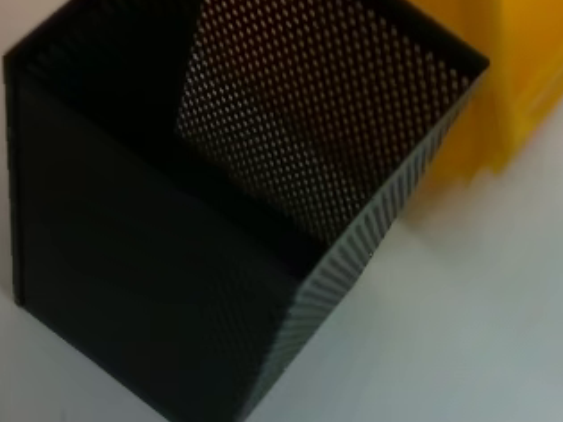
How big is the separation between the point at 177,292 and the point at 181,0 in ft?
0.23

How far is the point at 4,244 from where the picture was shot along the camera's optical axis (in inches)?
11.99

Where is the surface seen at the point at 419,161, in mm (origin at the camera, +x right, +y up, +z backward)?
(29, 10, -233)

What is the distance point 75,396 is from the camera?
28.7 cm

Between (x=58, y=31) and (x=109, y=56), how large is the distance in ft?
0.10

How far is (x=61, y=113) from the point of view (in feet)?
0.67

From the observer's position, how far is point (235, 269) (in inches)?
8.13

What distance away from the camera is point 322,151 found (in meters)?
0.28

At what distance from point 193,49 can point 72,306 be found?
0.239 feet

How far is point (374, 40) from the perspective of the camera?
24.4cm

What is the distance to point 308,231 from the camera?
1.031ft

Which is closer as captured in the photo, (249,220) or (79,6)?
(79,6)

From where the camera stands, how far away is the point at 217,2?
0.27m

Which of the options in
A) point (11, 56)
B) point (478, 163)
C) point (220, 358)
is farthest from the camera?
point (478, 163)

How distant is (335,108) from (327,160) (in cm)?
2.0

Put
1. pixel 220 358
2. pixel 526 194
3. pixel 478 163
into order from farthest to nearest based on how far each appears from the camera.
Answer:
pixel 526 194 > pixel 478 163 > pixel 220 358

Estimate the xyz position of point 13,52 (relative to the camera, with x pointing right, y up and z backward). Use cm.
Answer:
(-5.0, 2.9, -20.7)

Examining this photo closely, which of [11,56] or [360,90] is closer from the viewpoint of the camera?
[11,56]

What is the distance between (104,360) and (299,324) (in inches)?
2.66

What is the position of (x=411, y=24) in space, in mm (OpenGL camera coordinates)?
(28, 39, -233)

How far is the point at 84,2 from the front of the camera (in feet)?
0.71

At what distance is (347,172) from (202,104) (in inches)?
1.82

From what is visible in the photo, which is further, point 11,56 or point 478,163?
point 478,163
